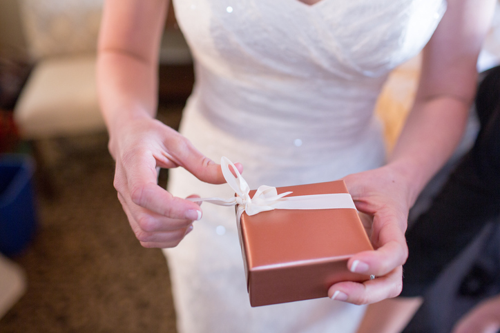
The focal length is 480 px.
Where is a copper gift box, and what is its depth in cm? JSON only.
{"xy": [300, 248], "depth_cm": 31.6}
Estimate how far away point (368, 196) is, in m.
0.36
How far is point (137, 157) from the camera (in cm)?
33.4
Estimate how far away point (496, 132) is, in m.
0.41
